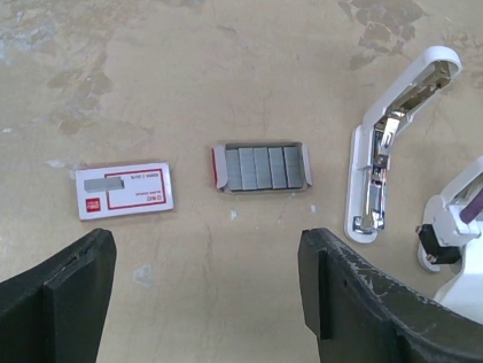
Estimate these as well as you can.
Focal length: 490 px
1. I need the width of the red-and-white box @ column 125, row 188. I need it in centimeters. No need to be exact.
Around 4 centimeters across.
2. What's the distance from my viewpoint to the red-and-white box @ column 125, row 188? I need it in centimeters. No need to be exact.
Maybe 36 centimeters.
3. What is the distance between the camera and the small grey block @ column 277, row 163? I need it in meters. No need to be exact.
The camera is 0.41 meters from the small grey block @ column 277, row 163.
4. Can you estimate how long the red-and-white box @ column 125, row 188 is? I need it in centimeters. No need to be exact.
I make the red-and-white box @ column 125, row 188 about 7 centimeters.
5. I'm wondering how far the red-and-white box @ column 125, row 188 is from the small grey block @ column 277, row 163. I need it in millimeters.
I'd say 127 millimeters.
